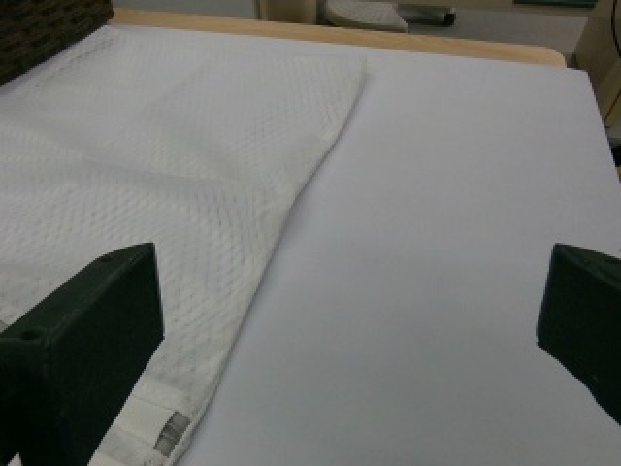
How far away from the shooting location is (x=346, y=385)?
169 mm

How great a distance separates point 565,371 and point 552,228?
84 millimetres

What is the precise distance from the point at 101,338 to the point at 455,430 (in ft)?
0.441

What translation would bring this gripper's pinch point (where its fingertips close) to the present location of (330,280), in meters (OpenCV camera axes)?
(0.001, 0.017, 0.092)

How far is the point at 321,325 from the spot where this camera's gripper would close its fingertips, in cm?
8.3

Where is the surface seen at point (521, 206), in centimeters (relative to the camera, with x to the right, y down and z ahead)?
(11.8, -1.5, 23.5)

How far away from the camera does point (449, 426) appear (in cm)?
15.6

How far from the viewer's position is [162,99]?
12.90 inches

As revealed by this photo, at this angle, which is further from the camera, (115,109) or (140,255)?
(115,109)

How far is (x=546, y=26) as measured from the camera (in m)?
1.778

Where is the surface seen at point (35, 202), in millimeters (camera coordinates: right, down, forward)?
(-163, -18, 249)

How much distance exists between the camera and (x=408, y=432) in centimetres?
15.6

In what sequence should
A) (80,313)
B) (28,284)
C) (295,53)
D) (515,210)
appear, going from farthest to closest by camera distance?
(295,53)
(515,210)
(28,284)
(80,313)

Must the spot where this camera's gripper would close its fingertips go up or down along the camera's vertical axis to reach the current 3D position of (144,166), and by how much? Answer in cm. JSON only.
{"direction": "up", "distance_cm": 4.9}

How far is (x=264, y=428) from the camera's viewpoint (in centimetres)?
15.8

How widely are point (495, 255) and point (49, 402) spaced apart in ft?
0.658

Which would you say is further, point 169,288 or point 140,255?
point 169,288

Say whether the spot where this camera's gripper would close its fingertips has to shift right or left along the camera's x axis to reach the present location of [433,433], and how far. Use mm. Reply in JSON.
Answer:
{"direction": "right", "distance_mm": 36}

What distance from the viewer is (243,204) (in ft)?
0.790

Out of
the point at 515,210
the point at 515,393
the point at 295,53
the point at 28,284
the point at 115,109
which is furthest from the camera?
the point at 295,53

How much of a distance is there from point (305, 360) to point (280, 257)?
0.058 meters

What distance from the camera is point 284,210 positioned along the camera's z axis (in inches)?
9.32

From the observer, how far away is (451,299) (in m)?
0.194

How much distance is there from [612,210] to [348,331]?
0.166m

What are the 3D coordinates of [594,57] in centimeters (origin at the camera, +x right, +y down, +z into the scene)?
(92.8, -57.4, 136.3)

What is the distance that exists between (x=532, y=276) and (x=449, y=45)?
30.2 cm

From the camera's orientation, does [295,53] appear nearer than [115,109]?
No
